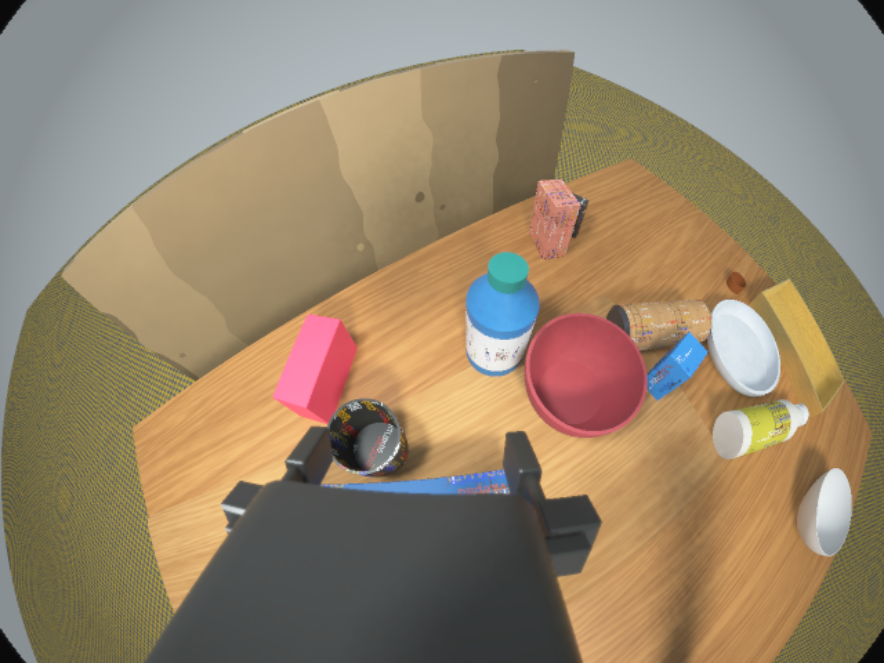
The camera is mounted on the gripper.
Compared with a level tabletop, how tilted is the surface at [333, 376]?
90°
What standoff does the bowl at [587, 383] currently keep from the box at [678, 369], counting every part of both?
3.0 centimetres
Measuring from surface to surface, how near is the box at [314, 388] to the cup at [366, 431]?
2.7 centimetres
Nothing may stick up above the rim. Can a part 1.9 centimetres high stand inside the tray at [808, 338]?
Yes
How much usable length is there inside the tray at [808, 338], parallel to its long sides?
20.1 centimetres
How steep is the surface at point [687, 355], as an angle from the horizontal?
0°
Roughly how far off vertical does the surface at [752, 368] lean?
90°
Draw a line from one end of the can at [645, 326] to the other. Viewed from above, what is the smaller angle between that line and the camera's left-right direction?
4°
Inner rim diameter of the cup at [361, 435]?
5.9 centimetres
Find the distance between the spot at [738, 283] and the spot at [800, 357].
17.0 centimetres
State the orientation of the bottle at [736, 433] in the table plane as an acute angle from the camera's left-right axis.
1°
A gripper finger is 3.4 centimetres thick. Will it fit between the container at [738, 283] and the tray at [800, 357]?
No
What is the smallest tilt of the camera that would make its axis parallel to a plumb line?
30°
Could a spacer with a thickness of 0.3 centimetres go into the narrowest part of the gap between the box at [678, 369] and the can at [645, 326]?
Yes
